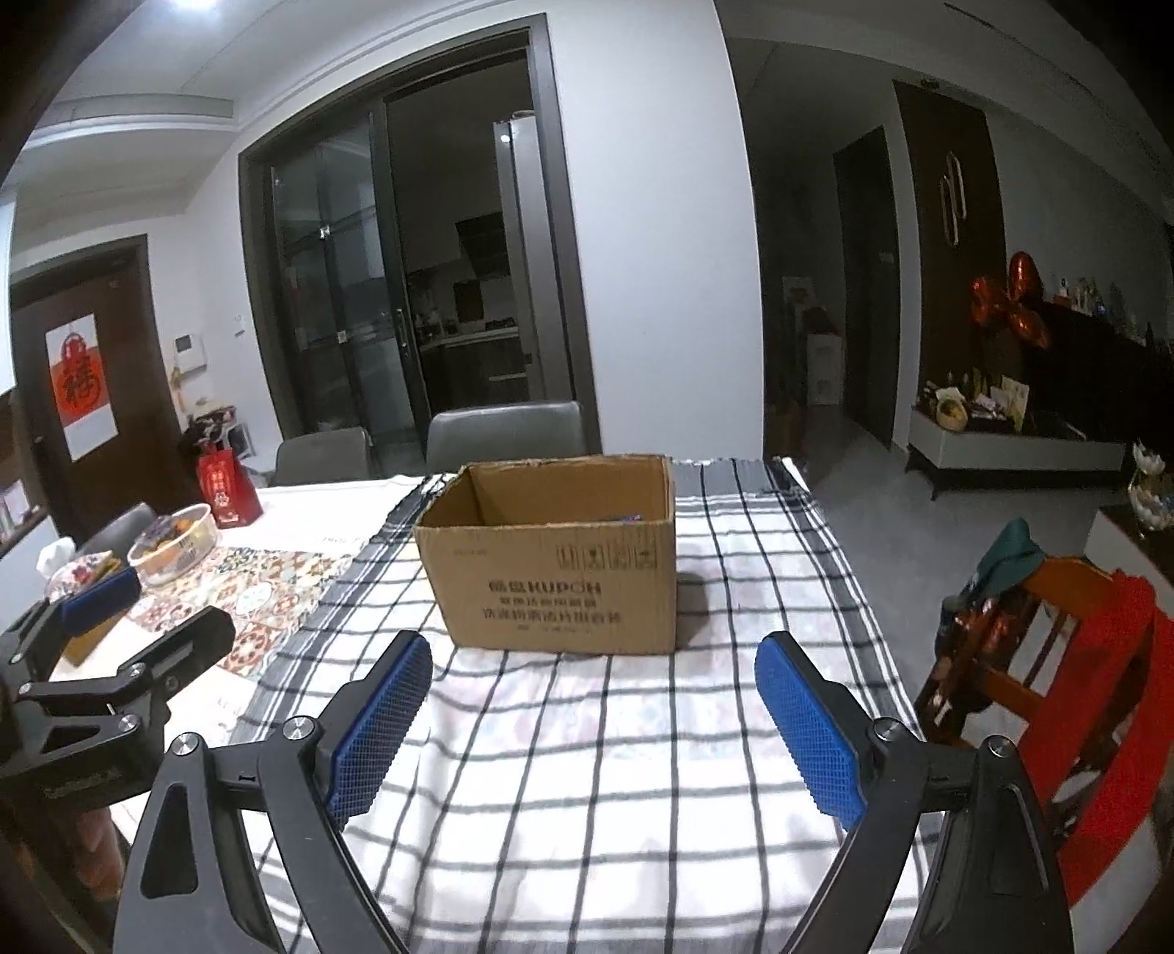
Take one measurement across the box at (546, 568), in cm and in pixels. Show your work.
Physical size ≈ 20.7 cm
Opposite edges: (543, 458), (549, 653)
Size in the image = √((549 - 543)² + (653 - 458)²) = 195 px
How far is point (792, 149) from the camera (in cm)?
243.3
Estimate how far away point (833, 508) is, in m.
1.916
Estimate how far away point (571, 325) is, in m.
1.451
